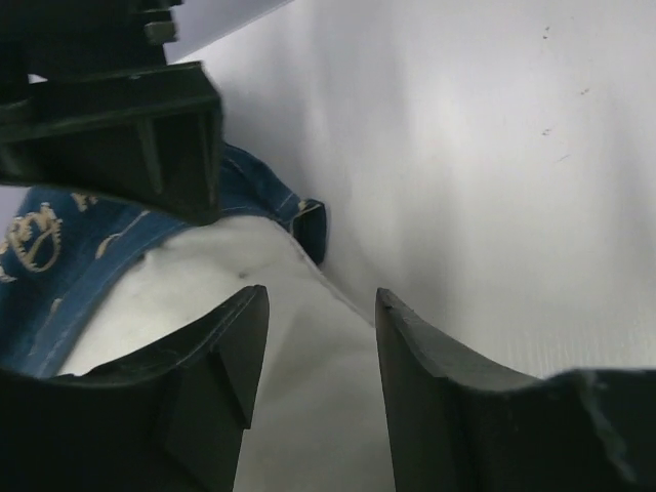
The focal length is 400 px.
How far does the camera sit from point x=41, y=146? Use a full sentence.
In camera coordinates, point x=41, y=146 has a depth of 0.122 m.
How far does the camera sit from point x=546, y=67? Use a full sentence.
Judging by eye, point x=546, y=67 is 0.237 m from the camera.
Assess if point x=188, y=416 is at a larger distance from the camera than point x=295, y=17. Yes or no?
no
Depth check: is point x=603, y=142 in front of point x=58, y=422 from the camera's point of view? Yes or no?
no
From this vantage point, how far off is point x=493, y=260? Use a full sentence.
Judging by eye, point x=493, y=260 is 0.235 m from the camera.
